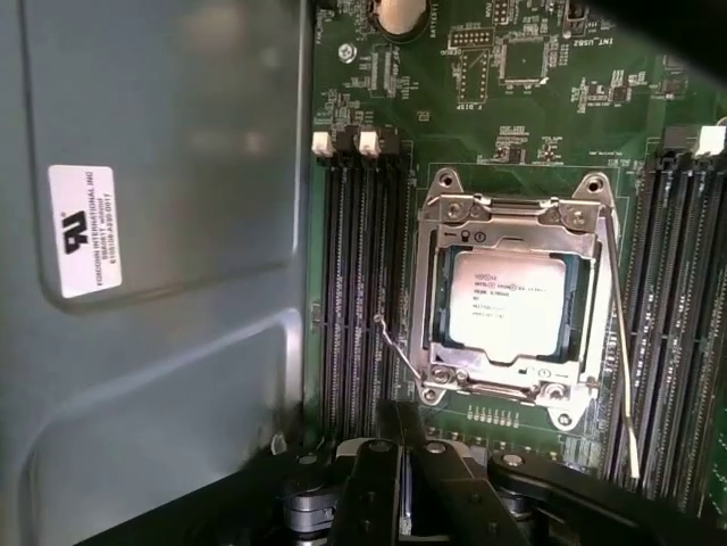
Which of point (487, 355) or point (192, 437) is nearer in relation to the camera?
point (192, 437)

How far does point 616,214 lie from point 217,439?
0.565 ft

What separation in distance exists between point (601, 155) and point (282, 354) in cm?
15.7

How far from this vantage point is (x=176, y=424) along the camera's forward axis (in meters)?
0.147

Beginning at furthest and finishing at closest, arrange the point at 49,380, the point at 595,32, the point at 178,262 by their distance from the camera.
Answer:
1. the point at 595,32
2. the point at 178,262
3. the point at 49,380

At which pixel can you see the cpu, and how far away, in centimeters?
[506, 300], 17.6 centimeters

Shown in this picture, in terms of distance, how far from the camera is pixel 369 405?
0.209m

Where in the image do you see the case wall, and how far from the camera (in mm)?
(149,286), 126 mm

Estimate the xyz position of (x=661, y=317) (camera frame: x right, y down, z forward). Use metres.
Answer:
(0.110, 0.015, 0.165)

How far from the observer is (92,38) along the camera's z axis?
10.1cm

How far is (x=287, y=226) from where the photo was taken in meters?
0.196

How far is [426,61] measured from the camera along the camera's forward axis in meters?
0.181

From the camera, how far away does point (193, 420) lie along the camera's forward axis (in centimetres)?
15.5

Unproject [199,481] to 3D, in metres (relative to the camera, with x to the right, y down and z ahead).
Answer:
(-0.060, 0.074, 0.162)

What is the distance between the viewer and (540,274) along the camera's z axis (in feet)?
0.561

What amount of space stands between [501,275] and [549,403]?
5.6 centimetres

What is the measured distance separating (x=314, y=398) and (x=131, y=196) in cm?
13.6

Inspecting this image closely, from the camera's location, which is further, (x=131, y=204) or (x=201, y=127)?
(x=201, y=127)

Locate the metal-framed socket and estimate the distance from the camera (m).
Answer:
(443, 296), 0.186 m

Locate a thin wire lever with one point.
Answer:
(626, 380)

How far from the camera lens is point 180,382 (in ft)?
0.476
